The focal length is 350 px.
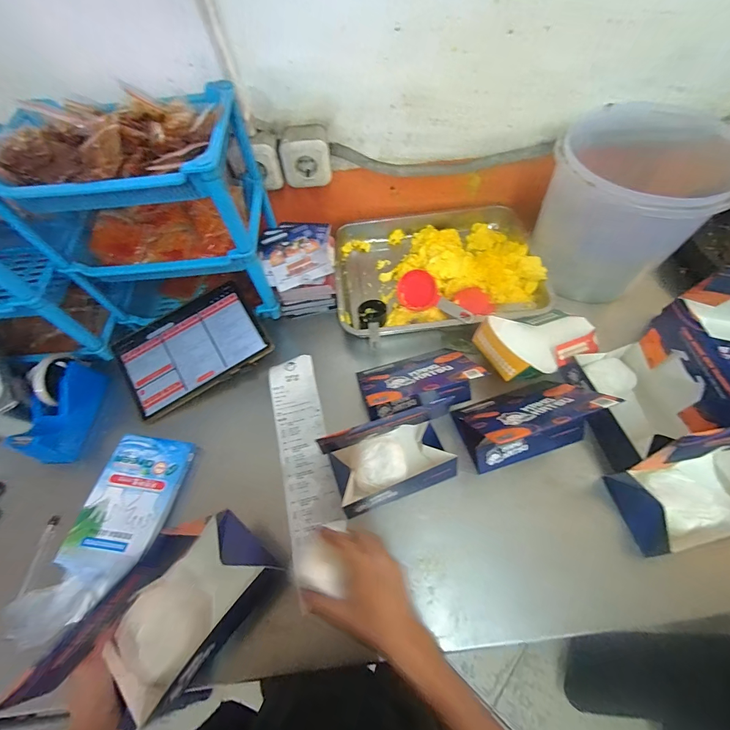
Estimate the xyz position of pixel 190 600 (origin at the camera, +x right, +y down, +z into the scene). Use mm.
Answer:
(-209, 282, 419)

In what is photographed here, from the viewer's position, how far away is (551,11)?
1.614 feet

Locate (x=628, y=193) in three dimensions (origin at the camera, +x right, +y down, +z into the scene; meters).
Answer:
(0.376, -0.245, 0.500)

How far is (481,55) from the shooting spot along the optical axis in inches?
20.81

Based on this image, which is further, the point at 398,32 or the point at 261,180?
the point at 261,180

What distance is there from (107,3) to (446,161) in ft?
1.931

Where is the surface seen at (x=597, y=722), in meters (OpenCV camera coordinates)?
(0.690, 1.062, 1.037)

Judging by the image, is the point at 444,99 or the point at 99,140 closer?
the point at 99,140

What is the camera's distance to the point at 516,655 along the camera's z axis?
106.4 cm

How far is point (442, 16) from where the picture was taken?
484 millimetres

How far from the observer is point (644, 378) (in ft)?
1.764

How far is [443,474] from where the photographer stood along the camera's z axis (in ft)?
1.660

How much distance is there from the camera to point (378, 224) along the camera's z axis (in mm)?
769

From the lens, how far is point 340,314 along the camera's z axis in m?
0.636

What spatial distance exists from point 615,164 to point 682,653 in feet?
4.526

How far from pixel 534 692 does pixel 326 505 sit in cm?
106.5

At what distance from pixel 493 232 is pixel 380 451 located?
0.533m

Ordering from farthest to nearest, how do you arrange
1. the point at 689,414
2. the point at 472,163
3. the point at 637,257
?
the point at 472,163
the point at 637,257
the point at 689,414

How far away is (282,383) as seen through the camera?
61.4 cm

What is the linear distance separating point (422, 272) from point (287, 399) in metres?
0.331

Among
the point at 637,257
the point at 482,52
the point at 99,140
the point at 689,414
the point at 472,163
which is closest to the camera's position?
the point at 99,140

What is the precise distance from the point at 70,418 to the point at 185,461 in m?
0.211

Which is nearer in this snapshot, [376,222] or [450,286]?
[450,286]
